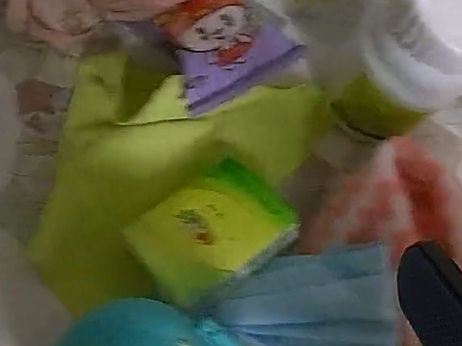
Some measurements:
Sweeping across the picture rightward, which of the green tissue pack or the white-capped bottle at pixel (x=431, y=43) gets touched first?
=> The green tissue pack
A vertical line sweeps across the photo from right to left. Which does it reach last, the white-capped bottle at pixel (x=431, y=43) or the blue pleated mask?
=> The blue pleated mask
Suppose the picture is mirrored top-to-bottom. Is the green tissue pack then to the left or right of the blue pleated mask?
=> Left
